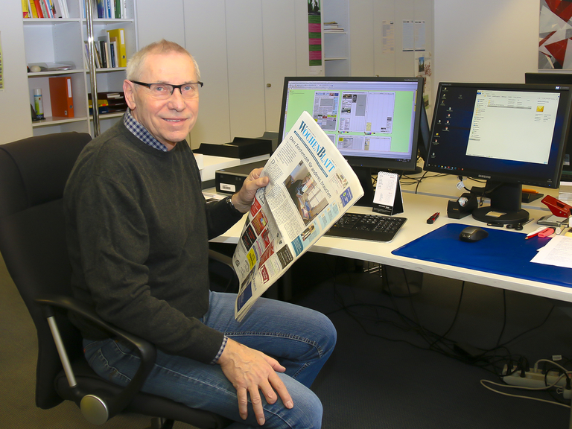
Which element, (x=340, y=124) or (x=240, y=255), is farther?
(x=340, y=124)

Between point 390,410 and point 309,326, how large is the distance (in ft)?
2.55

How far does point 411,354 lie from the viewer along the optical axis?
2.46m

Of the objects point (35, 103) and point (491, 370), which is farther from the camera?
point (35, 103)

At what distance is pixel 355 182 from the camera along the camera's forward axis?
3.68 ft

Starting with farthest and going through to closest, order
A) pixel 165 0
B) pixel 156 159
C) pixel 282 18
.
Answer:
pixel 282 18
pixel 165 0
pixel 156 159

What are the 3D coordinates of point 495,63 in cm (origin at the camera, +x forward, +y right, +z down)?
(693, 260, -187)

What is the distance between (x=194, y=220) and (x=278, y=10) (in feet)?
14.1

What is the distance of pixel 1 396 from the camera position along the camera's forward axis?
7.10 feet

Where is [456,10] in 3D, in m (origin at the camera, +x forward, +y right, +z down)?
(7.15, 2.19, -2.62)

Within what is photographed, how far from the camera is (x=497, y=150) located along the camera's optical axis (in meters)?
1.93

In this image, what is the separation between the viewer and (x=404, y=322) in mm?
2762

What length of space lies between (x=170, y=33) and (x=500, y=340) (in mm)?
3407

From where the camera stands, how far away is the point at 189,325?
1.21 metres

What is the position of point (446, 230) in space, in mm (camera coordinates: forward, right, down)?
(1868, 539, 54)

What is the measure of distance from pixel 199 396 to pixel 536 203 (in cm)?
157

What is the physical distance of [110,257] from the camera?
1139 mm

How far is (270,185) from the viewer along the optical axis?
1.44m

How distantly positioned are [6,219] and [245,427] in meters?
0.75

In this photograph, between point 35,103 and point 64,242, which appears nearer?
point 64,242

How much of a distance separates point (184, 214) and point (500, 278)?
830 millimetres

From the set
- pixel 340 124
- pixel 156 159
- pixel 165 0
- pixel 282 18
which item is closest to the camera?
pixel 156 159

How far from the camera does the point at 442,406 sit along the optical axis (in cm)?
207
